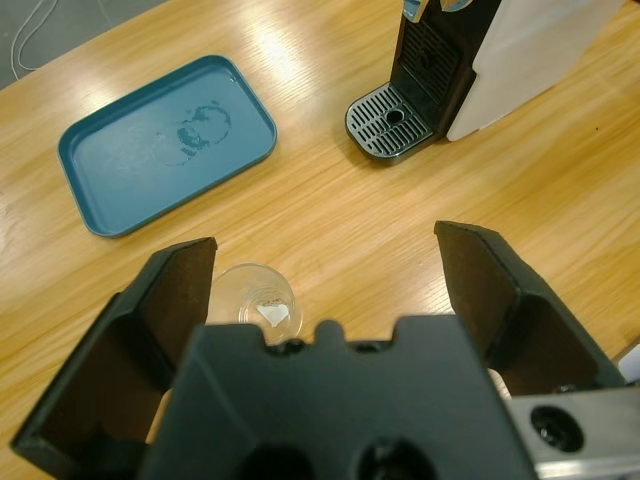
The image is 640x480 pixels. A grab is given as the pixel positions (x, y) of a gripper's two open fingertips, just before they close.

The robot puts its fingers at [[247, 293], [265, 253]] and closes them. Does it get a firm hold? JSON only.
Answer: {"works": true}

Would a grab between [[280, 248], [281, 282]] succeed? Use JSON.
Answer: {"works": false, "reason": "misses"}

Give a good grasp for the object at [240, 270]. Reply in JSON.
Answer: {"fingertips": [[240, 259], [242, 286]]}

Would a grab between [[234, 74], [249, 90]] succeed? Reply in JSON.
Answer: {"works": false, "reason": "too_narrow"}

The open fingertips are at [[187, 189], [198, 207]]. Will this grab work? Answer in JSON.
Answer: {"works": true}

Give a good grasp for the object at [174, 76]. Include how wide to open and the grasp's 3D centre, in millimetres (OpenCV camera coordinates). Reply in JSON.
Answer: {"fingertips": [[148, 79], [157, 105]], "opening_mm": 46, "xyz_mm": [-221, -212, 375]}

